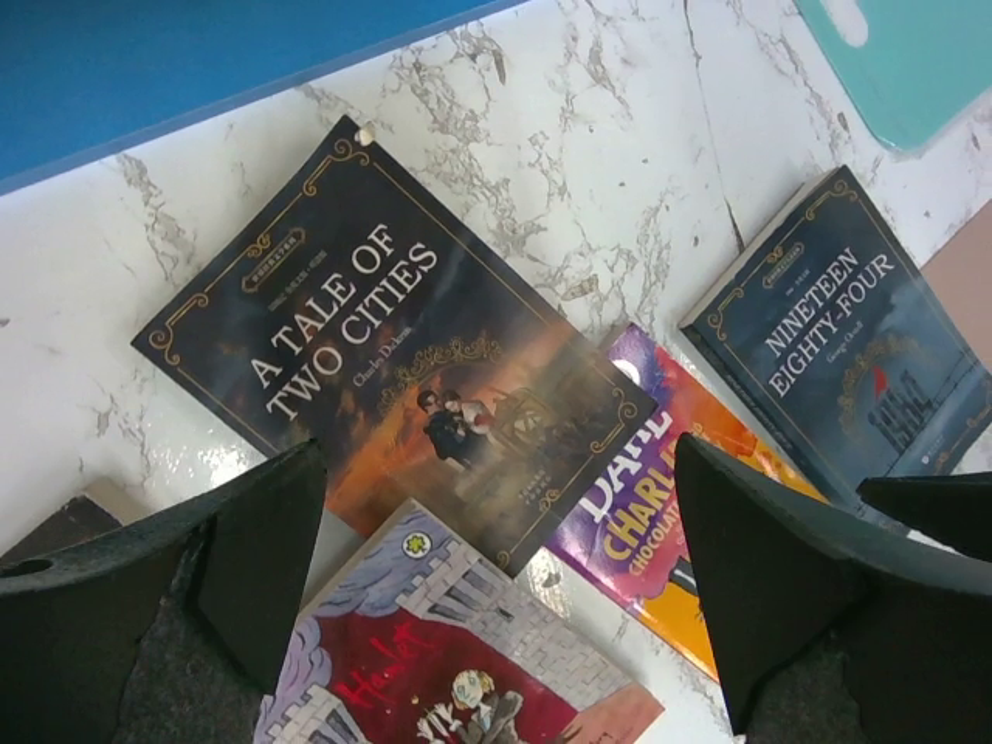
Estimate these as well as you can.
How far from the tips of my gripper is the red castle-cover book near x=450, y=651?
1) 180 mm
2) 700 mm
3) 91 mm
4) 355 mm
1
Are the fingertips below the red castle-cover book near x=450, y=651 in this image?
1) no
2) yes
1
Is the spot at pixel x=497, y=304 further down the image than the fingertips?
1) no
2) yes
1
